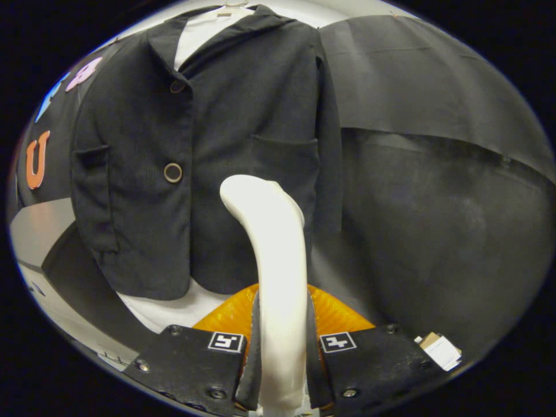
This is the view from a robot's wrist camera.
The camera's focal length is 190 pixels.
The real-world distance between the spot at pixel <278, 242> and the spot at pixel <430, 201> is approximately 0.414 meters.
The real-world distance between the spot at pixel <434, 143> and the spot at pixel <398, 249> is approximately 0.324 meters.
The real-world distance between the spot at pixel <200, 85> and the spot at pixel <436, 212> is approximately 0.517 meters.
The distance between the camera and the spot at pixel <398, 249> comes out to 0.404 meters.
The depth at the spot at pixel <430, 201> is 0.327 meters.
